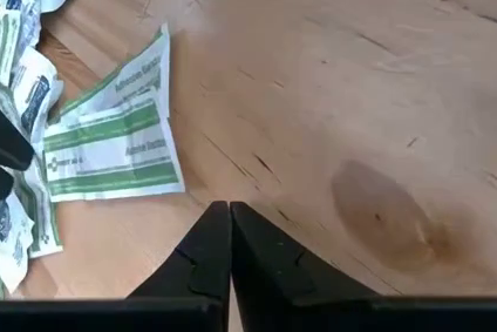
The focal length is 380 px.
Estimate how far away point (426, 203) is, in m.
0.08
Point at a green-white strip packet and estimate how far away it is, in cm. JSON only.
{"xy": [110, 151], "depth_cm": 14.9}
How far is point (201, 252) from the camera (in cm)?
7.2
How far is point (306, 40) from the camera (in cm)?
10.3
